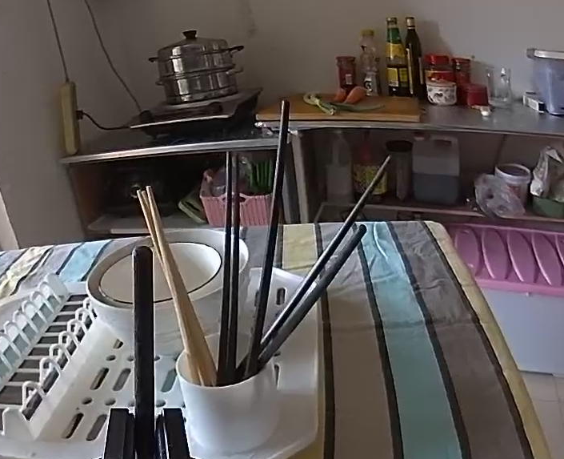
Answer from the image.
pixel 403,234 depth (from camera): 0.6 m
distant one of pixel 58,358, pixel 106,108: Pixel 106,108
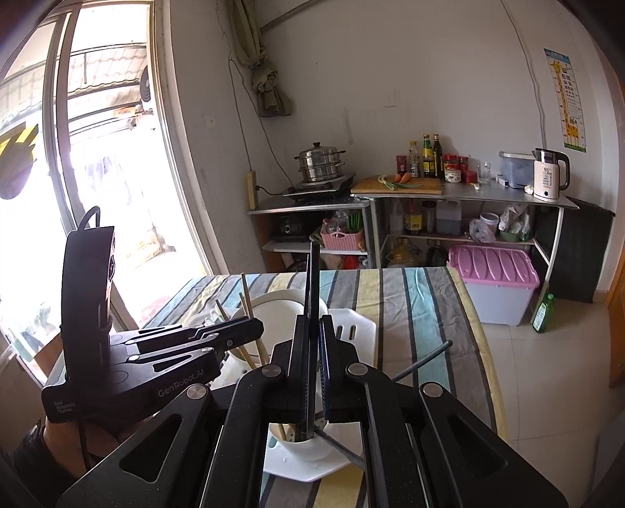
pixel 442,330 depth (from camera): 0.3 m
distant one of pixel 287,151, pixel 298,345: Pixel 287,151
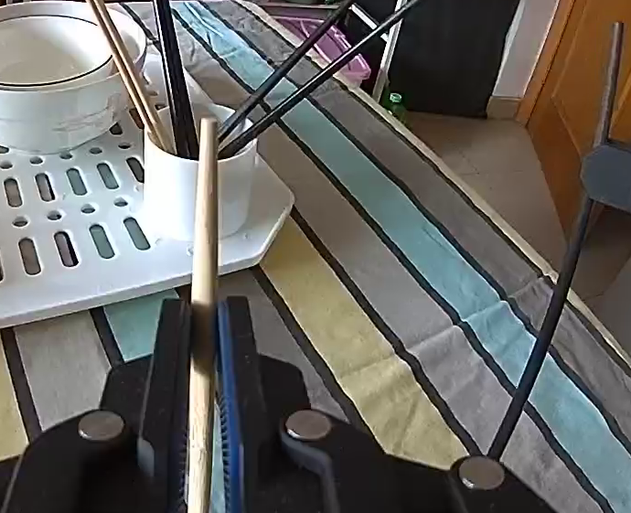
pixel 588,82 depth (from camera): 1.7 m
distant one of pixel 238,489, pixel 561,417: Pixel 561,417
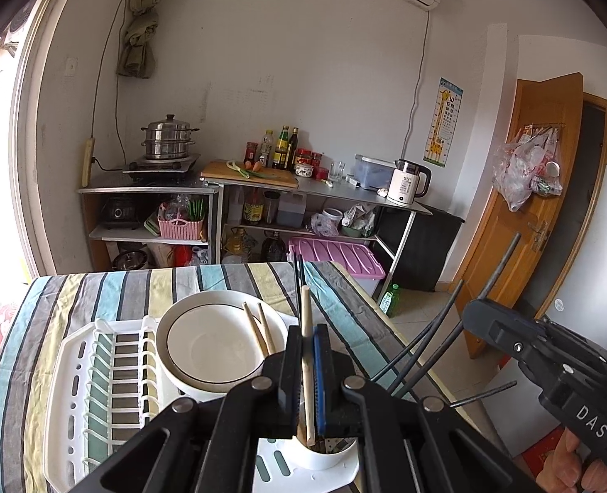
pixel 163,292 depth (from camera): 0.4 m
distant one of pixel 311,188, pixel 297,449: Pixel 311,188
